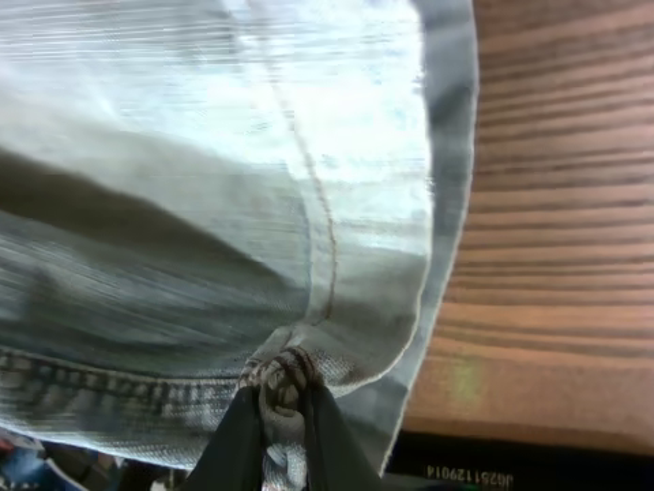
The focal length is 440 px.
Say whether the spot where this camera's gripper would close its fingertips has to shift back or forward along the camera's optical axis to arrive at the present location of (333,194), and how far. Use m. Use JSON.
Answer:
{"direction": "forward", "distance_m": 0.060}

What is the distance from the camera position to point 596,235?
151 millimetres

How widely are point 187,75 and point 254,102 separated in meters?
0.02

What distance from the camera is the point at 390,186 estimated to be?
0.15 m

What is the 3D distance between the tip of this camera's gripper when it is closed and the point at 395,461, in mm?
204

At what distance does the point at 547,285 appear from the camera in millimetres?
170

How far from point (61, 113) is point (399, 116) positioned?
0.12 metres

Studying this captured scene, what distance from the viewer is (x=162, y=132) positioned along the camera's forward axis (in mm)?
149

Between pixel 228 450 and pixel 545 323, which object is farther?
pixel 545 323

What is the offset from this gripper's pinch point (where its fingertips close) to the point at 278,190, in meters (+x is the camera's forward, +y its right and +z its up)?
(0.063, -0.009, 0.054)

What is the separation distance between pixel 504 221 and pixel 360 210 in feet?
0.16

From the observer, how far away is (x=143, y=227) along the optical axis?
185 mm

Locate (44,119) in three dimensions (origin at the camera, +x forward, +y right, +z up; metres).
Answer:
(0.155, -0.105, 0.047)

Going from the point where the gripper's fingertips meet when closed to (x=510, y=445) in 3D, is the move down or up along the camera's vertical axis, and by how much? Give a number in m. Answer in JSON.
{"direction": "down", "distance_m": 0.079}

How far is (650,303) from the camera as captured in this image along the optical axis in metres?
0.17

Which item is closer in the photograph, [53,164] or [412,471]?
[53,164]

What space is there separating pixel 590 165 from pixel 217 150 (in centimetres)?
11.6

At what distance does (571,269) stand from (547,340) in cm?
4.3

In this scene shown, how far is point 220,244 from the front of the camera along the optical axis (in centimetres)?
18.2

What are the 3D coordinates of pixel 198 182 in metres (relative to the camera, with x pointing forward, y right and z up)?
(0.163, -0.049, 0.024)

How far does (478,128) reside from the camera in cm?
13.2

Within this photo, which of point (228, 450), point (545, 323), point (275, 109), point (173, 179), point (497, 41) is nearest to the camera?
point (228, 450)

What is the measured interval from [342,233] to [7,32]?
12.8cm

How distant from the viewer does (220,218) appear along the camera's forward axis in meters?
0.17

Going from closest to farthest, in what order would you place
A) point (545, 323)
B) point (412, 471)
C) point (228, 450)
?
point (228, 450)
point (545, 323)
point (412, 471)

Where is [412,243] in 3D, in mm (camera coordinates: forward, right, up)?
(164, 31, 1)

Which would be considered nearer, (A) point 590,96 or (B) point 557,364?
(A) point 590,96
